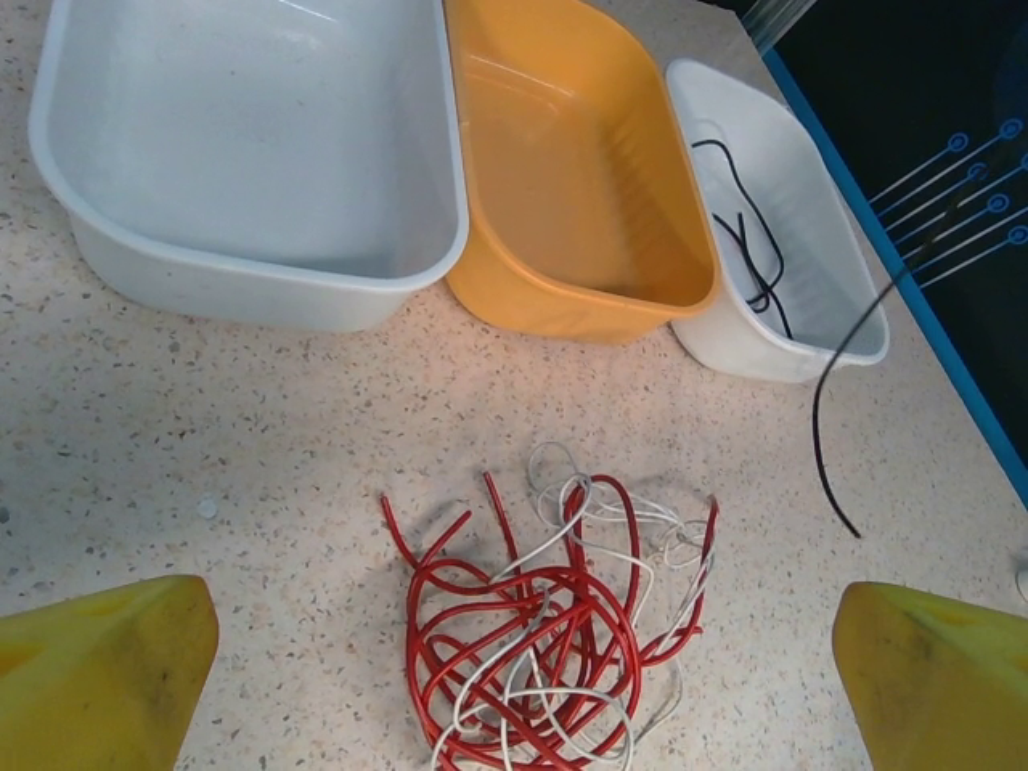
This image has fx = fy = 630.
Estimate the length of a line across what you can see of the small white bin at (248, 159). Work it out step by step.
Actual span ≈ 16.2 cm
Edge pixels: (37, 165), (460, 165)
Span in the image = 460 - 37 = 423 px
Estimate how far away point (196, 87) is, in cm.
31.8
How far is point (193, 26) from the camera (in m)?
0.332
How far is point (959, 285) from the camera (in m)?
0.634
